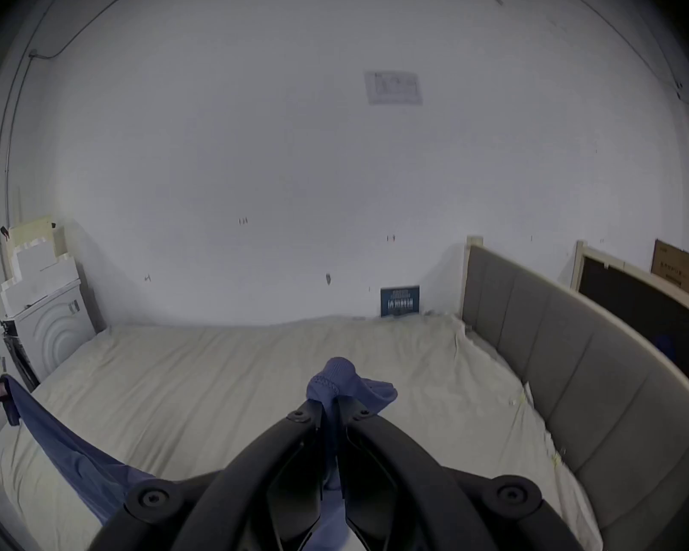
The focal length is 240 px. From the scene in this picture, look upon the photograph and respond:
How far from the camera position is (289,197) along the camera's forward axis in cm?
93.2

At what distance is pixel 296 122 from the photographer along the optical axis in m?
0.840

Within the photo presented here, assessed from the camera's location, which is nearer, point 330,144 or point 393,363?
point 393,363

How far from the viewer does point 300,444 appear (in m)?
0.065

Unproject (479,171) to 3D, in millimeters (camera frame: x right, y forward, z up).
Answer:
(582, 898, 457)

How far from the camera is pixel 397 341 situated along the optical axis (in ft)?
2.725

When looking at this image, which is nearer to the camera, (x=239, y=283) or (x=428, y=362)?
(x=428, y=362)

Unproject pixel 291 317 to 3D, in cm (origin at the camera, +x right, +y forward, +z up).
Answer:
(-24.2, 108.3, -19.2)

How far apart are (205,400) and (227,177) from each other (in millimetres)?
848

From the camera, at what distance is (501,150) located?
0.863 m

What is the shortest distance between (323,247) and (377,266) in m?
0.241

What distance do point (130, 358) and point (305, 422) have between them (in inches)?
45.36

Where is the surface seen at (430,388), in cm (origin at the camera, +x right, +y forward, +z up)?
(23.6, 58.2, -30.0)

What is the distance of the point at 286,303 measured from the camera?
3.485 ft

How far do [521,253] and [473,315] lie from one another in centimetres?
49.9

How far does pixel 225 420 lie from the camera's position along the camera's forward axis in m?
0.507

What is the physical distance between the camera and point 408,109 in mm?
827

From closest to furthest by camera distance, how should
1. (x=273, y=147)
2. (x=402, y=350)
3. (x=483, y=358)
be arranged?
(x=483, y=358)
(x=402, y=350)
(x=273, y=147)

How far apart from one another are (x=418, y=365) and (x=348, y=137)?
33.84 inches

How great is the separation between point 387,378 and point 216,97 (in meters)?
1.273

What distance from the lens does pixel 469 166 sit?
2.933ft

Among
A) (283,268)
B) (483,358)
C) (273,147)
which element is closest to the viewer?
(483,358)

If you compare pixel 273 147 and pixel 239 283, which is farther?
pixel 239 283
